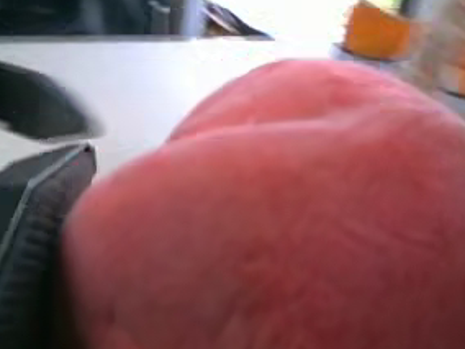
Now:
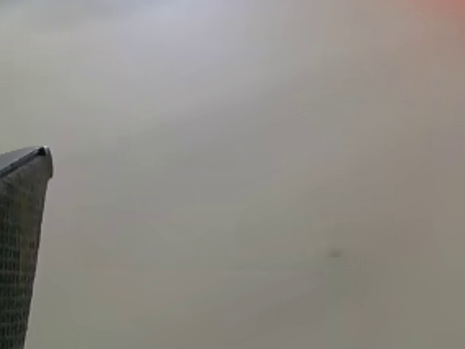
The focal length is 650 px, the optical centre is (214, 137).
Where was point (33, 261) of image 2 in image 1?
on the gripper
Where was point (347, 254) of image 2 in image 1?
out of view
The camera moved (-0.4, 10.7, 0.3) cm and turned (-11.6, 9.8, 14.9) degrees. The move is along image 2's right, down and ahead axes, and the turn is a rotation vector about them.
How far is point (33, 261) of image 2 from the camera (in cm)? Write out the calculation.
In image 1: it moves with the camera, so can't triangulate
Depth by eye ≈ 9.3 cm
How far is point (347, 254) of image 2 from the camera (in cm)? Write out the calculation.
In image 1: out of view, so can't triangulate
Depth by eye ≈ 17.9 cm
